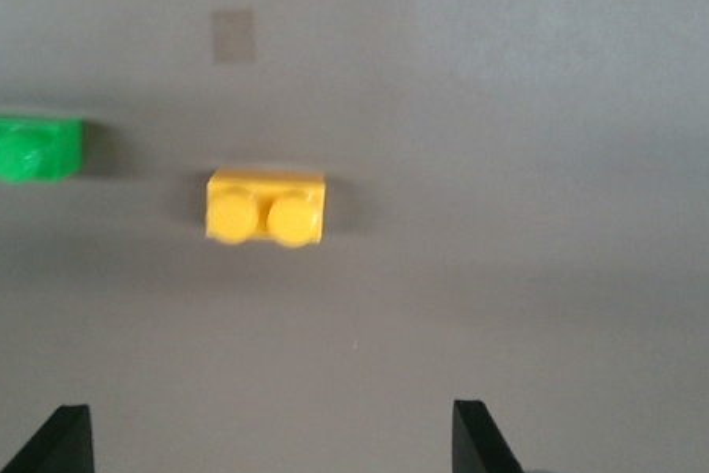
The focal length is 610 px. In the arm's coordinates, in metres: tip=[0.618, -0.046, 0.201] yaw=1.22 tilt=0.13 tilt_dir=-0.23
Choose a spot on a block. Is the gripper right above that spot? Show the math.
Block: pixel (274, 207)
Where the gripper would land: (289, 240)
Offset right in the picture ≈ -0.007 m
Offset up in the picture ≈ 0.017 m
Picture right, in the arm's axes = (cos(yaw), sin(yaw)) = (cos(1.22), sin(1.22)) = (0.344, 0.939)
Picture up, in the arm's axes = (-sin(yaw), cos(yaw)) = (-0.939, 0.344)
Move = offset right * picture right + offset up * picture up = -0.007 * (0.344, 0.939) + 0.017 * (-0.939, 0.344) = (-0.018, -0.001) m
Goal = tip + move = (0.618, -0.046) + (-0.018, -0.001) = (0.600, -0.047) m
Distance to move = sqrt((-0.018)^2 + (-0.001)^2) = 0.018 m
Lined up (within 0.02 m)? 0.018 < 0.02, so yes
